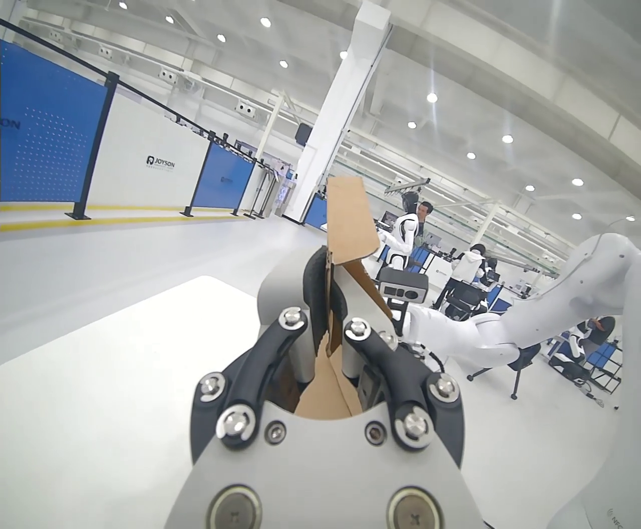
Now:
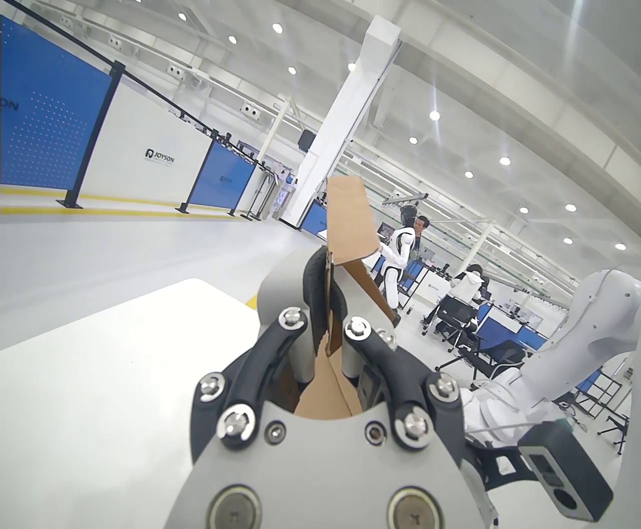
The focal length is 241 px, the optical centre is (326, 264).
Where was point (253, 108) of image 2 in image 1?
[247, 106]
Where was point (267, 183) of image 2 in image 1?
[267, 180]
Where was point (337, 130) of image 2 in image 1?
[333, 121]
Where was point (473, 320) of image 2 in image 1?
[483, 303]
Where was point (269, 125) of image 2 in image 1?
[265, 122]
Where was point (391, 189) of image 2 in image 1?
[392, 177]
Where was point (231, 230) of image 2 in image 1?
[235, 230]
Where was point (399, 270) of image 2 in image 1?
[405, 257]
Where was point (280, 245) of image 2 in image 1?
[284, 242]
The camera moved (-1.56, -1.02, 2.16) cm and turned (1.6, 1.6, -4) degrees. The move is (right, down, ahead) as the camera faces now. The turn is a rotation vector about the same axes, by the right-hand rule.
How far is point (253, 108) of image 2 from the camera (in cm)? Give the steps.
Match in image 1: (247, 106)
Lens distortion: small
With the camera's turn undone = (247, 106) rotated by (-1.6, -1.6, 4) degrees = (252, 109)
Parallax in x = 252 - 253 = -1 px, too small to triangulate
Depth by eye ≈ 567.5 cm
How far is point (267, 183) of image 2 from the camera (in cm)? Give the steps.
Match in image 1: (267, 180)
Lens distortion: small
With the camera's turn undone = (267, 180) rotated by (-1.6, -1.6, 4) degrees = (266, 183)
Parallax in x = 266 - 267 = -1 px, too small to triangulate
Depth by eye ≈ 477.8 cm
